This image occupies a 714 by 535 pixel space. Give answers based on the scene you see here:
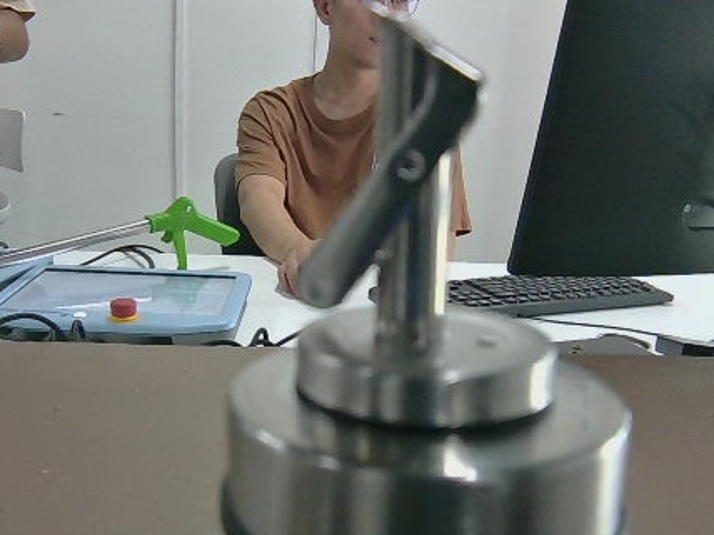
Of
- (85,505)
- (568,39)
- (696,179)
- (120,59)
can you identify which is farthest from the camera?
(120,59)

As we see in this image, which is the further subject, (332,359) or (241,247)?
(241,247)

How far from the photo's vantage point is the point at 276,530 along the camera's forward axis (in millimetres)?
203

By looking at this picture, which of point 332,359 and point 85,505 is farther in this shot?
point 85,505

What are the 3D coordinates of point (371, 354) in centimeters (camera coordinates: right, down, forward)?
(0.4, 2.4, 21.6)

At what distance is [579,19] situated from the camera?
26.22 inches

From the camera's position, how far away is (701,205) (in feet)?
2.580

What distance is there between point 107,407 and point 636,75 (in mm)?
528

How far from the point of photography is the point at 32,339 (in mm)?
848

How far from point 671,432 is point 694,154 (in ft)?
1.124

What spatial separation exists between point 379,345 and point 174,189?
7.621 feet

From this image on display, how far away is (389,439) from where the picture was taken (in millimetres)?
202

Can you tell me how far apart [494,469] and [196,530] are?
0.221 meters

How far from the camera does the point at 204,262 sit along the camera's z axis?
1235 mm

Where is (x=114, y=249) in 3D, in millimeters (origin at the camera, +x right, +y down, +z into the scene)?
(-385, -29, 1214)

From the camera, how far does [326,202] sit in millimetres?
1584

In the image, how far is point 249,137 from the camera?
1.526 metres

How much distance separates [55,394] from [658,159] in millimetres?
572

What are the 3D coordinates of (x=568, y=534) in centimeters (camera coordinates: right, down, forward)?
(6.1, 7.7, 22.1)

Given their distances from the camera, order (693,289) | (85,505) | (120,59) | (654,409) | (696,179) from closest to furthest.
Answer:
(85,505), (654,409), (696,179), (693,289), (120,59)

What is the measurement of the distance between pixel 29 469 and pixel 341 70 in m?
1.231

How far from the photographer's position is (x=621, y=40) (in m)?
0.685

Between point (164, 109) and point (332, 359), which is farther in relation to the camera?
point (164, 109)
